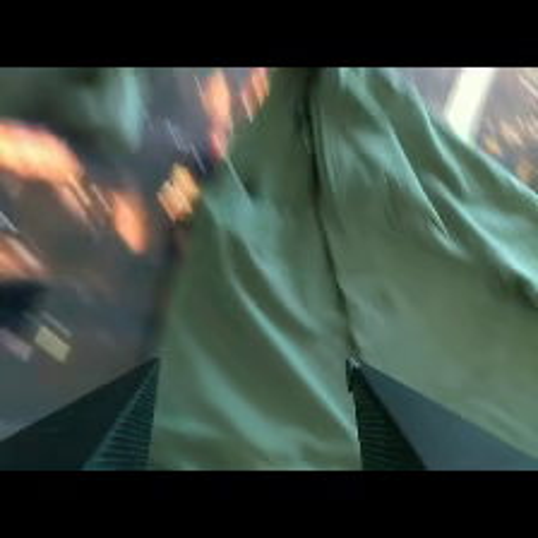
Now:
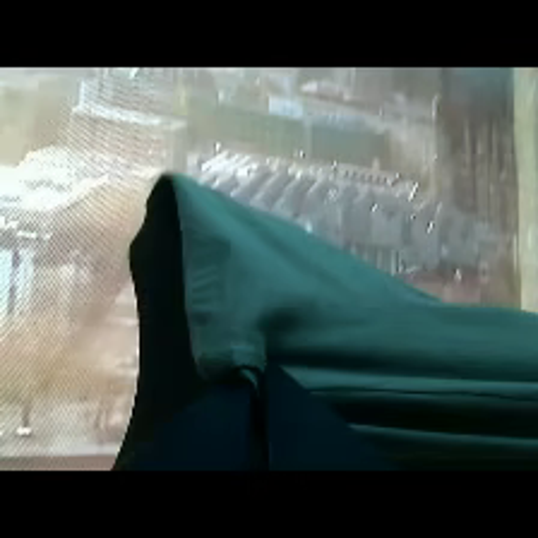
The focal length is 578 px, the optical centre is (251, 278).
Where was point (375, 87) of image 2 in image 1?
out of view
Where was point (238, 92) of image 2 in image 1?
out of view
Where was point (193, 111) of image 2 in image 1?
out of view
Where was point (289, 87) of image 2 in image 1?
out of view
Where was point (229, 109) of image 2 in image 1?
out of view
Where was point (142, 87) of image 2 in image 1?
out of view
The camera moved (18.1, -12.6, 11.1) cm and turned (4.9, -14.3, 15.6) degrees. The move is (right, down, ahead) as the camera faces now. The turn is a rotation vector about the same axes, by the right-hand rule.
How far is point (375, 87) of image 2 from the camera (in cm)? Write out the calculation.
Same point in image 1: out of view, so can't triangulate
Estimated depth ≈ 34.4 cm
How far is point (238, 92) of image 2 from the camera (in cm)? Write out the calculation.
Same point in image 1: out of view, so can't triangulate
Estimated depth ≈ 32.1 cm
